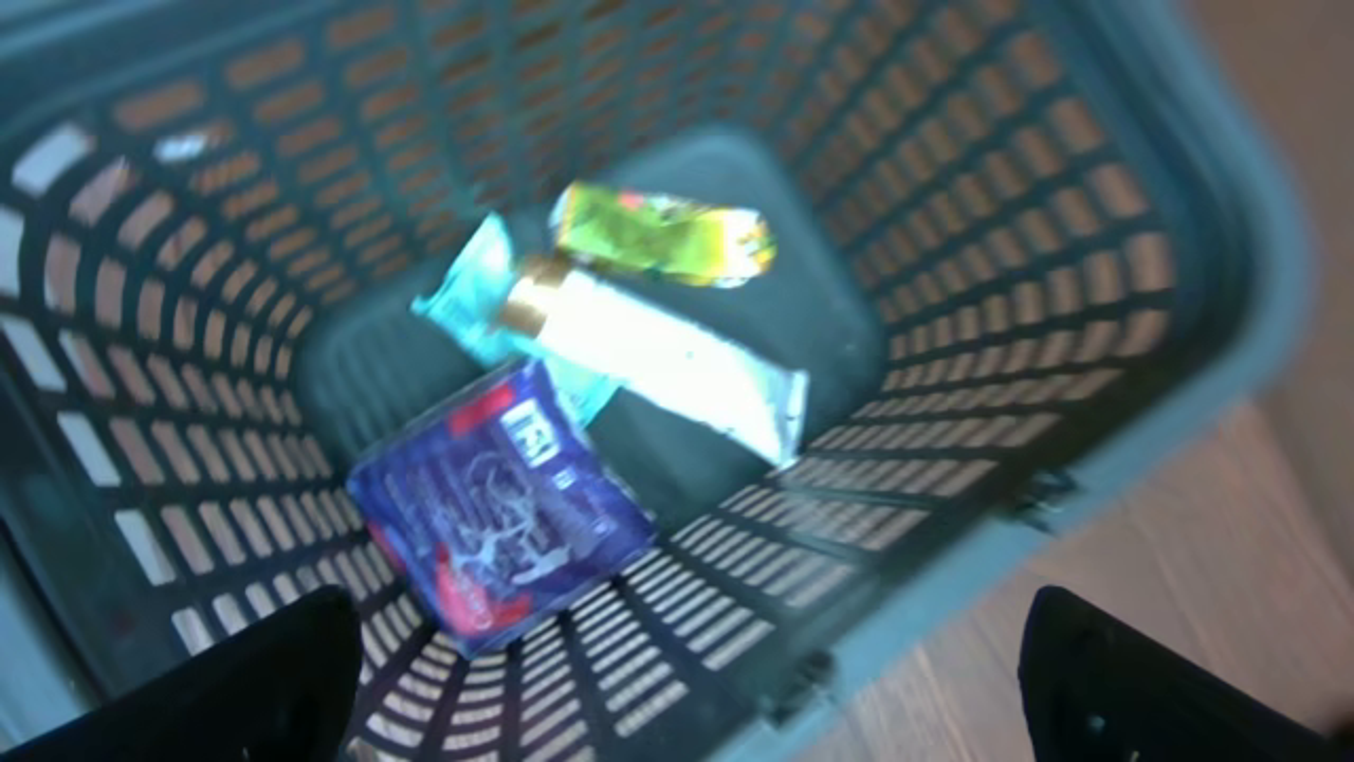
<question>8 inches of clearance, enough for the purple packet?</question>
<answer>Yes</answer>
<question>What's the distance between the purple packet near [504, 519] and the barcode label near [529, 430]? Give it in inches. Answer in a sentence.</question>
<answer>The direct distance between the purple packet near [504, 519] and the barcode label near [529, 430] works out to 1.9 inches.</answer>
